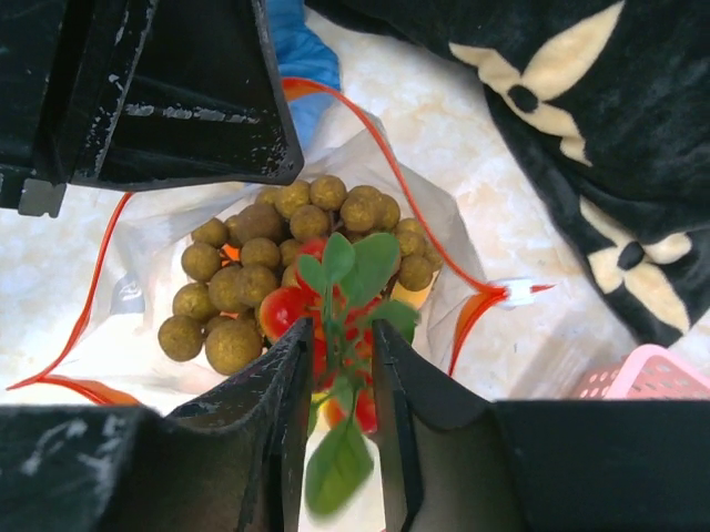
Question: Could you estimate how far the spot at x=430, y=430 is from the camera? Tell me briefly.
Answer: The camera is separated from the spot at x=430, y=430 by 5.6cm.

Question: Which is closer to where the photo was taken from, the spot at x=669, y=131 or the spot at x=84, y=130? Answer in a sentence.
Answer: Of the spot at x=669, y=131 and the spot at x=84, y=130, nearest the camera position is the spot at x=84, y=130.

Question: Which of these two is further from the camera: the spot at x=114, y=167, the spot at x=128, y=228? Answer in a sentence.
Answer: Of the pair the spot at x=114, y=167 and the spot at x=128, y=228, the one farther out is the spot at x=128, y=228.

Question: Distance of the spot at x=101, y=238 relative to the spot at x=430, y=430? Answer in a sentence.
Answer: Measured point to point, the spot at x=430, y=430 and the spot at x=101, y=238 are 40.1cm apart.

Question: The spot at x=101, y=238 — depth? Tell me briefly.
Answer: The camera is separated from the spot at x=101, y=238 by 37.9cm.

